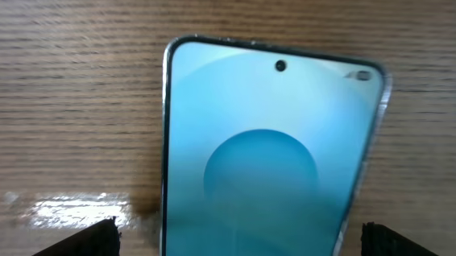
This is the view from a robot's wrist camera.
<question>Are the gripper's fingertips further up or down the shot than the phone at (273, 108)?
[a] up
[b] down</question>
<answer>b</answer>
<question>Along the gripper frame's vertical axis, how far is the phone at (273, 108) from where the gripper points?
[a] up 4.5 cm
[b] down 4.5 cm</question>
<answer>a</answer>
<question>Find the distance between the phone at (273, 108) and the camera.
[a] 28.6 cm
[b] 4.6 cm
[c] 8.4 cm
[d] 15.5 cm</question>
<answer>c</answer>
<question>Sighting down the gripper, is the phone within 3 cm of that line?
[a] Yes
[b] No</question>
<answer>b</answer>
